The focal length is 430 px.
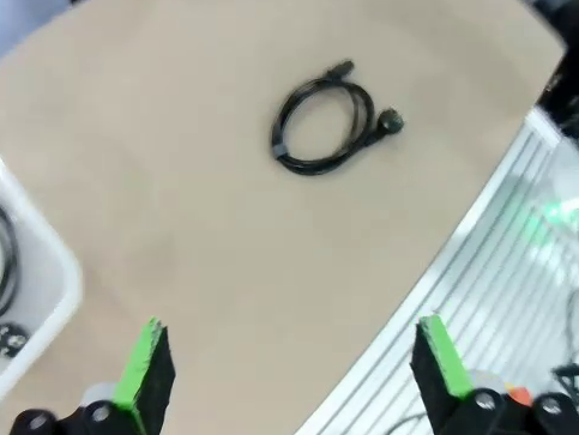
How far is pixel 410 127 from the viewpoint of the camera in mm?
587

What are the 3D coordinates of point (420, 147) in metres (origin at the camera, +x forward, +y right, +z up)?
(0.581, 0.181, 0.097)

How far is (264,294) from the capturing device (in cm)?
47.2

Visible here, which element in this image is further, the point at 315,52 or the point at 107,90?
the point at 315,52

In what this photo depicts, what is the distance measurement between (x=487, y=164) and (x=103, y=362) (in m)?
0.58

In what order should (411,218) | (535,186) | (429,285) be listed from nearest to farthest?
(411,218) < (429,285) < (535,186)

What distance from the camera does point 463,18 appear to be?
699 mm

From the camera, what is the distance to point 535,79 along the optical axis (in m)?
0.70

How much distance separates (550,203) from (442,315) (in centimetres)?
36.8

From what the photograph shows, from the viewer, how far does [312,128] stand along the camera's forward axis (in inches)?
21.52

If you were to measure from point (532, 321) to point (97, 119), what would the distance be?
80.0cm

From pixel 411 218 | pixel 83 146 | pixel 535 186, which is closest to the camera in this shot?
pixel 83 146

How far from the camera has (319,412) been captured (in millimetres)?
592

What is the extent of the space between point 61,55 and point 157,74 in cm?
13.9

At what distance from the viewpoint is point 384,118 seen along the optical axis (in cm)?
54.5

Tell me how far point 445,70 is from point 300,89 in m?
0.27

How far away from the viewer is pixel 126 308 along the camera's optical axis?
16.99 inches

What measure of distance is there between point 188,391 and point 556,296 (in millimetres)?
724

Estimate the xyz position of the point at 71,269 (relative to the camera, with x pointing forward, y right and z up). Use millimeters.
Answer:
(324, -178, -42)

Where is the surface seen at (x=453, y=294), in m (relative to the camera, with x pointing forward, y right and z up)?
(0.698, 0.279, -0.131)

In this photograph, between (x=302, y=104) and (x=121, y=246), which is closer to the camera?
(x=121, y=246)

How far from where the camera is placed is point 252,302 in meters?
0.47

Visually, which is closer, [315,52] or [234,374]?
[234,374]
